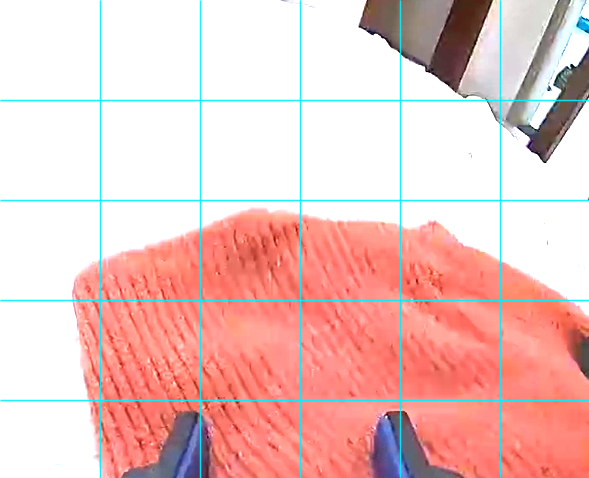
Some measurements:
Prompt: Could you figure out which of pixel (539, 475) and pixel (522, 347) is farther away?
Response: pixel (522, 347)

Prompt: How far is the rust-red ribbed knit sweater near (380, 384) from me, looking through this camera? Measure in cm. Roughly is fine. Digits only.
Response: 14

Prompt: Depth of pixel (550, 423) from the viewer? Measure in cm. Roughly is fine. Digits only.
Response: 14

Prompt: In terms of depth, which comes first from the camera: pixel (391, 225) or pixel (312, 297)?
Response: pixel (312, 297)

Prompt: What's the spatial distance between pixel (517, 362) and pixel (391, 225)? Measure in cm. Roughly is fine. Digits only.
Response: 7

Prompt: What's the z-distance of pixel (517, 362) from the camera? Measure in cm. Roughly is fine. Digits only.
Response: 16

